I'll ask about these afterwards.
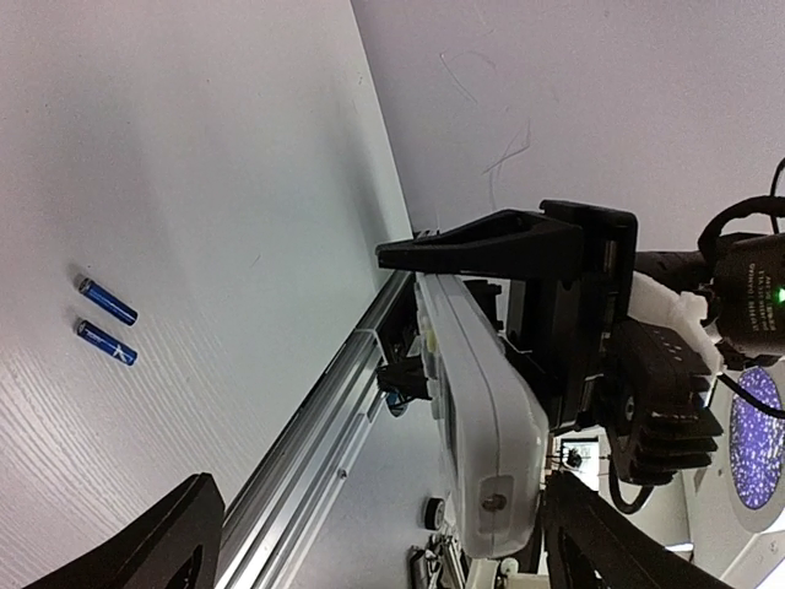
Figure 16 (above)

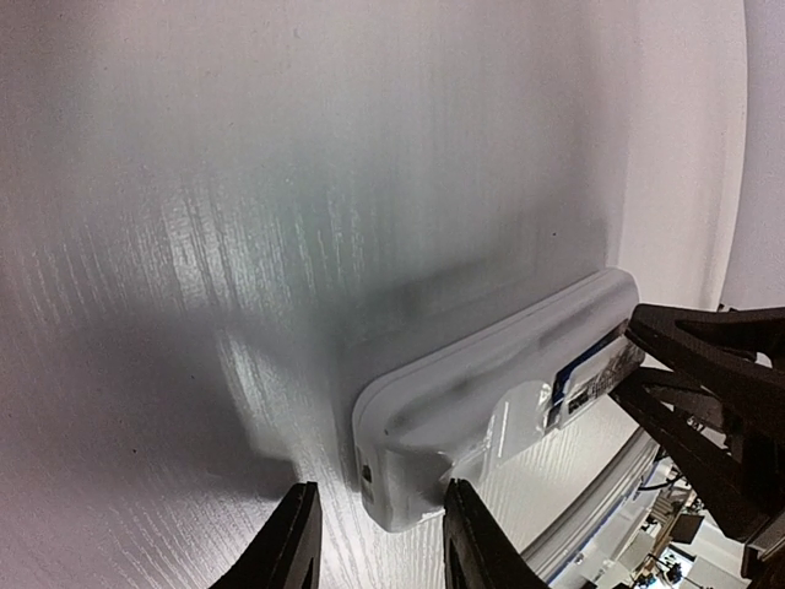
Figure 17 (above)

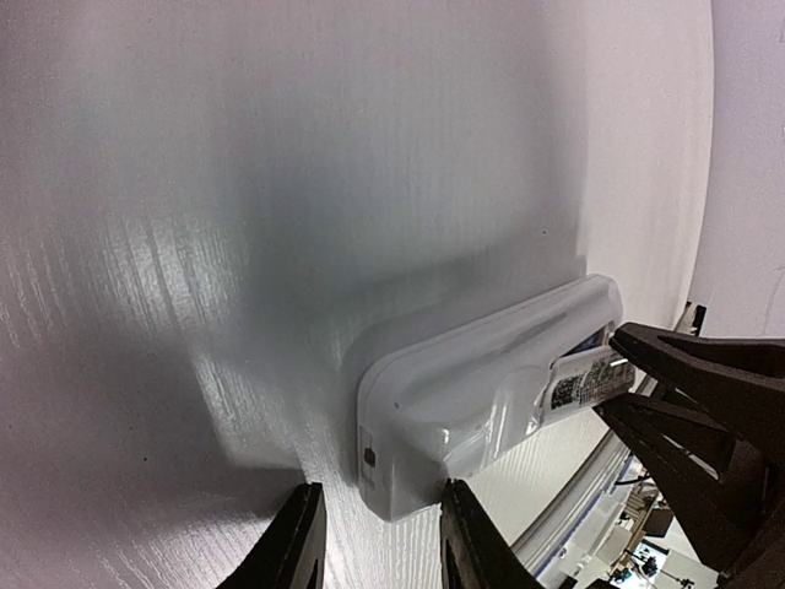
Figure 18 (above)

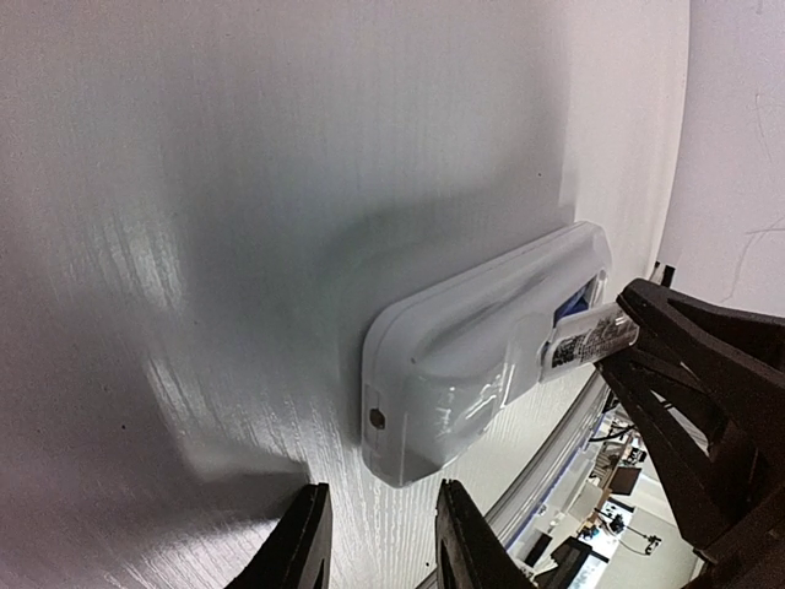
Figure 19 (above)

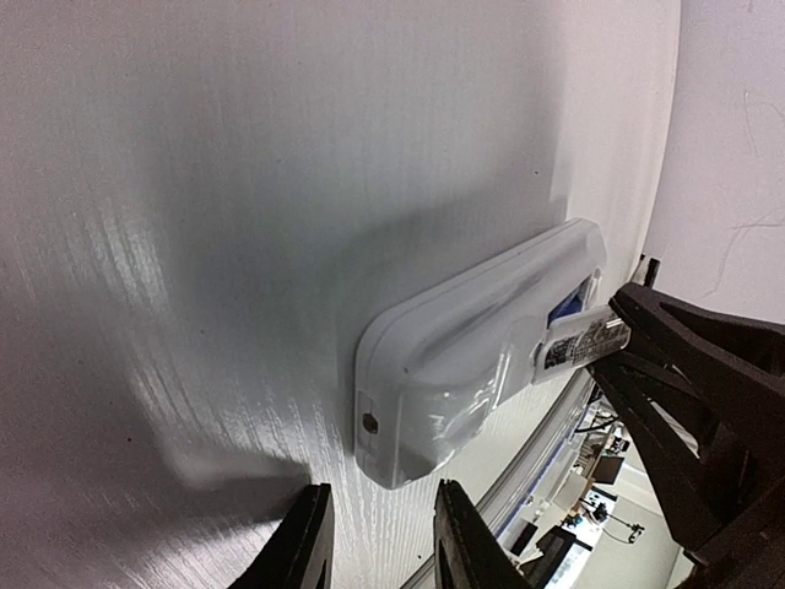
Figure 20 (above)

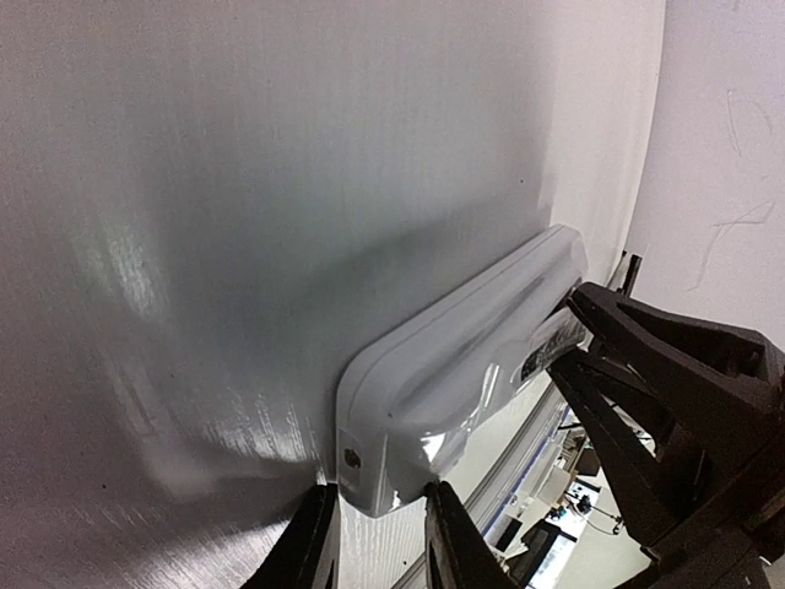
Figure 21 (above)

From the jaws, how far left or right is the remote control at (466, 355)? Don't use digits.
Two centimetres right

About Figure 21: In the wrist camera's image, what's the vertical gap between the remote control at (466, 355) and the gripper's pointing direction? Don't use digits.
Three centimetres up

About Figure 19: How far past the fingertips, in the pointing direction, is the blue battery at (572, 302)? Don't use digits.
Five centimetres

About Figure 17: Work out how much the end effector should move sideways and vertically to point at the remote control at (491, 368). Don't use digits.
Three centimetres right; three centimetres up

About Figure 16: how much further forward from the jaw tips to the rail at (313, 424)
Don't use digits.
Twenty-five centimetres

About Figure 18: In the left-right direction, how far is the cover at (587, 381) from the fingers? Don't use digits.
Seven centimetres right

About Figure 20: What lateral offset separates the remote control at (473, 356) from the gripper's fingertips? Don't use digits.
Two centimetres right

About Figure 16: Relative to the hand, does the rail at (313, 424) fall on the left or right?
Left

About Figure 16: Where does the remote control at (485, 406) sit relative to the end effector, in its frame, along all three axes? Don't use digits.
Two centimetres right; three centimetres up; one centimetre forward

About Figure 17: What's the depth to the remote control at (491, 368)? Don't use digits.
Ten centimetres

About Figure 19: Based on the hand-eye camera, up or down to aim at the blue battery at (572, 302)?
Up

